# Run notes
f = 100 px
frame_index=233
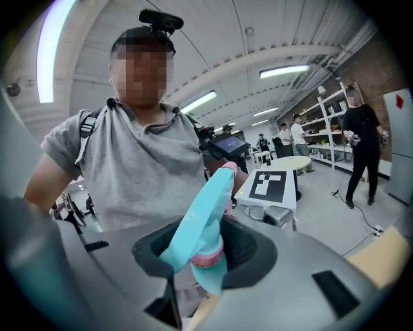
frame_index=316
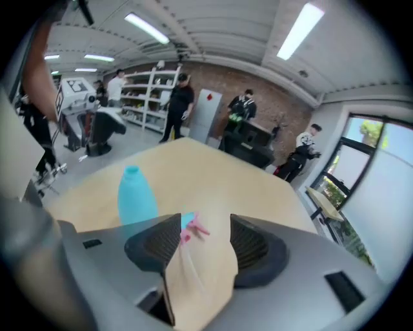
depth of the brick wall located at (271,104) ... 7.0 ft
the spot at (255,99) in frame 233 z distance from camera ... 9.7 ft
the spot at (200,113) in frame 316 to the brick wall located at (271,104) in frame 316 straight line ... 6.5 ft
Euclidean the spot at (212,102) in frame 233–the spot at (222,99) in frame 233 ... 1.0 ft
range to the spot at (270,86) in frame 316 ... 6.3 ft
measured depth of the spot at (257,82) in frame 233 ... 6.6 ft
